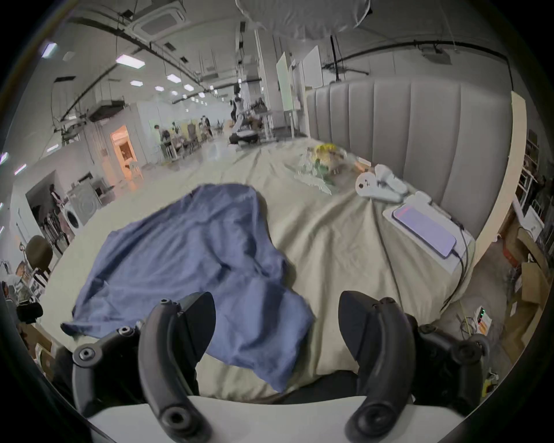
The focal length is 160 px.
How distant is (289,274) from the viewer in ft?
0.863

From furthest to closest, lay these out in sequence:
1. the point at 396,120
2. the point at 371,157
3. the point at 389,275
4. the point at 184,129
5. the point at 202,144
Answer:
the point at 202,144 → the point at 184,129 → the point at 371,157 → the point at 396,120 → the point at 389,275

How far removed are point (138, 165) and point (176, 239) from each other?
753.3cm

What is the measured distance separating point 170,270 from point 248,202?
25.2cm

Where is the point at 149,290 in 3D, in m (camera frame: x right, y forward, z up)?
(-0.265, 0.251, -0.143)

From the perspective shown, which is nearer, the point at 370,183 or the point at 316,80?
the point at 370,183

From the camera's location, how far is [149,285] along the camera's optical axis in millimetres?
262

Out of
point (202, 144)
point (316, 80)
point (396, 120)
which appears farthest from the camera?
point (202, 144)

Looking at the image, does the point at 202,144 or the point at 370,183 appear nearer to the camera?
the point at 370,183

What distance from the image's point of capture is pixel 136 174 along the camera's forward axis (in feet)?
15.107

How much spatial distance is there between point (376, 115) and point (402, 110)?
0.122 metres

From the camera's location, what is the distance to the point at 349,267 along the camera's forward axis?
251 millimetres

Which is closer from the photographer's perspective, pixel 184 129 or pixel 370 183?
pixel 370 183

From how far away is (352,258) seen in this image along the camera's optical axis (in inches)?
10.36

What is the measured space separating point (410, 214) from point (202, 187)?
0.607 meters

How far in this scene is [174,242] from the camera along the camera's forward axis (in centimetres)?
36.4

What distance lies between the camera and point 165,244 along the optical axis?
363 mm

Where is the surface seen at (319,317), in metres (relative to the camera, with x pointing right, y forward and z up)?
(0.059, 0.197, -0.132)

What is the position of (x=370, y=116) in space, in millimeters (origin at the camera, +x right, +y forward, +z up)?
(349, 467, 394)

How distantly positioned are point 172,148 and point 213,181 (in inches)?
226.95

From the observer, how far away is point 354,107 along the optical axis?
523 millimetres

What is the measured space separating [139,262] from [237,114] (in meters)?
4.137

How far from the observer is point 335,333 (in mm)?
174
